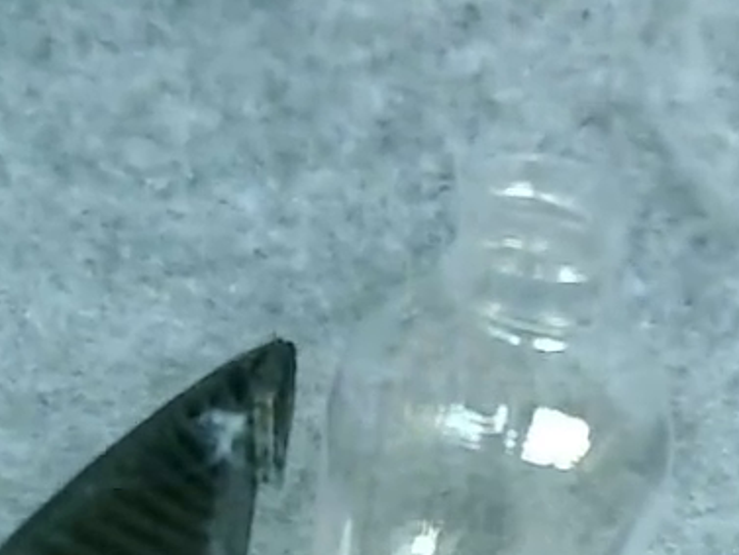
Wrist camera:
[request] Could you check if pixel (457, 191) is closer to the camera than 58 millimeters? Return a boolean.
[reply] false
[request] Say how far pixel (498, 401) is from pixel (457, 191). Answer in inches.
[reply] 1.2 inches
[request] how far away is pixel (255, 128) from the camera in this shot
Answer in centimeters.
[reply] 11.3 centimeters
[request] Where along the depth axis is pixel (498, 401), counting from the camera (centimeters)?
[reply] 12.2 centimeters
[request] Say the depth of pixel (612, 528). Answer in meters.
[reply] 0.136 meters
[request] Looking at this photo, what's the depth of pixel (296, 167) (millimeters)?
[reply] 115 millimeters
